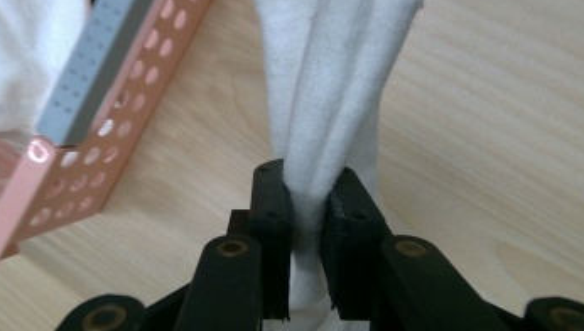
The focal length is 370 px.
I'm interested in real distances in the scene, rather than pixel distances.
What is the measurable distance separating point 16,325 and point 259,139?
0.642 feet

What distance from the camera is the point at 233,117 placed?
0.196 metres

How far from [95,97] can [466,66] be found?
0.164 meters

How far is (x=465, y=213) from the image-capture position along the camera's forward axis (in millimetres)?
185

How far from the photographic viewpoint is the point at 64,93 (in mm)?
115

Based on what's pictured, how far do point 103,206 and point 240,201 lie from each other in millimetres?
82

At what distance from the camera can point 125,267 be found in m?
0.207

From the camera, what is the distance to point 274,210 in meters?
0.081

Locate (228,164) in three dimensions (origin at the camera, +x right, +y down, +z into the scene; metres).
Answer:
(-0.034, 0.000, 0.197)

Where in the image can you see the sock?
[326, 76]

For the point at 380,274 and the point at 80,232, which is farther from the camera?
the point at 80,232

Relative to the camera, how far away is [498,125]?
0.182 m

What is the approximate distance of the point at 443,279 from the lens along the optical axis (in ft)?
0.211

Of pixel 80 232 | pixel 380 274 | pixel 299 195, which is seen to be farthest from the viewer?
pixel 80 232

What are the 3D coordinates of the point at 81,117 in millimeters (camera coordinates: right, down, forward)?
(-71, -16, 119)

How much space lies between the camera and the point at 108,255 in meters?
0.208

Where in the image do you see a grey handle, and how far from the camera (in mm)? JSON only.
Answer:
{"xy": [102, 51], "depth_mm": 113}

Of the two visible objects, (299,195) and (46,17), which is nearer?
(299,195)
